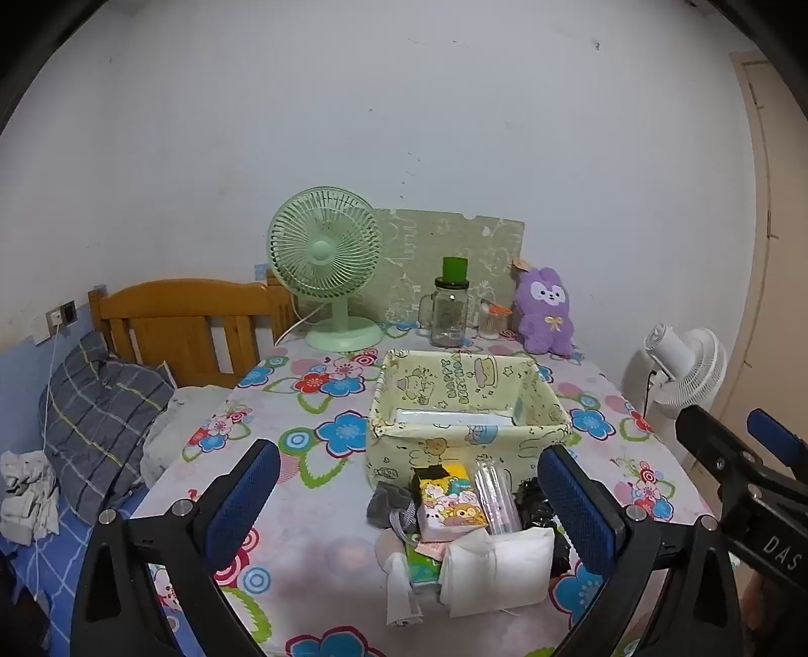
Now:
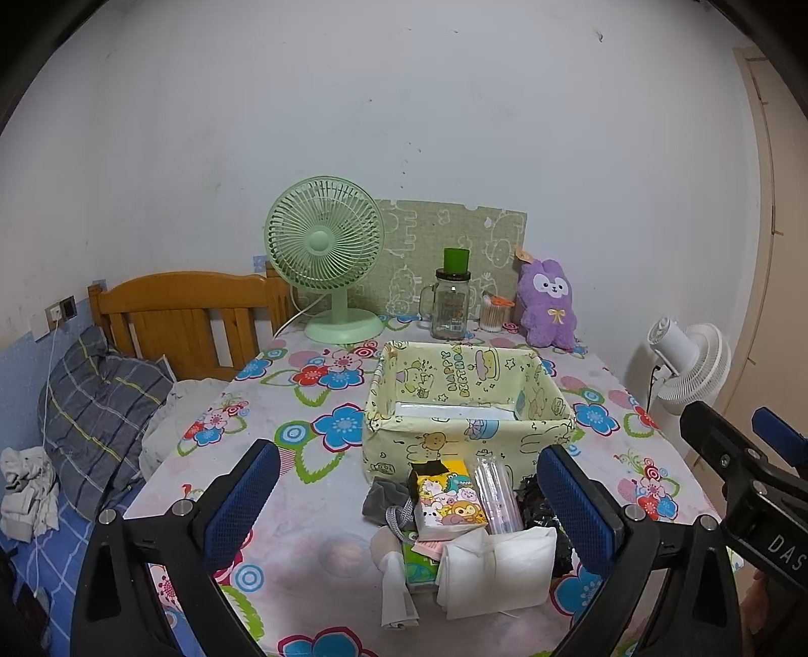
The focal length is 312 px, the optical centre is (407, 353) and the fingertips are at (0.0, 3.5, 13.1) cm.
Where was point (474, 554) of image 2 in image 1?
[476, 554]
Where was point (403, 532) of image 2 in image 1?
[407, 534]
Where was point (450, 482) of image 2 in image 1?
[451, 485]
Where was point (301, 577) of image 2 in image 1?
[308, 579]
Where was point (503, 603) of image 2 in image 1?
[504, 601]
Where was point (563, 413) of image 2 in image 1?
[560, 419]
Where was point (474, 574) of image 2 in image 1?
[476, 574]
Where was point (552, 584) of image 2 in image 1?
[551, 583]
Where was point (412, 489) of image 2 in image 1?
[415, 493]
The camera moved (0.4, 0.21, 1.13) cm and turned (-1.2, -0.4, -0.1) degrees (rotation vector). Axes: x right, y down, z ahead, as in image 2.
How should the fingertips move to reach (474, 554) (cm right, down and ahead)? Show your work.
Same point in image 1: (476, 554)
Lens distortion: too large to triangulate
Estimated depth ≈ 17.4 cm
Right of the camera ≈ 4.5 cm
Down from the camera ≈ 13.5 cm
Offset = (right, down, depth) - fingertips = (4.5, 13.5, 17.4) - (0.0, 3.5, 13.1) = (4.5, 10.0, 4.3) cm
Is that point where the fingertips would close? no
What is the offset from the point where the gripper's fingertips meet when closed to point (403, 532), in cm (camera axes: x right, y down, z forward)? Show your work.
Same point in image 1: (407, 534)
Lens distortion: too large to triangulate
Estimated depth ≈ 22.7 cm
Right of the camera ≈ -0.3 cm
Down from the camera ≈ 14.8 cm
Offset = (right, down, depth) - fingertips = (-0.3, 14.8, 22.7) - (0.0, 3.5, 13.1) = (-0.3, 11.3, 9.6) cm
Is that point where the fingertips would close? no
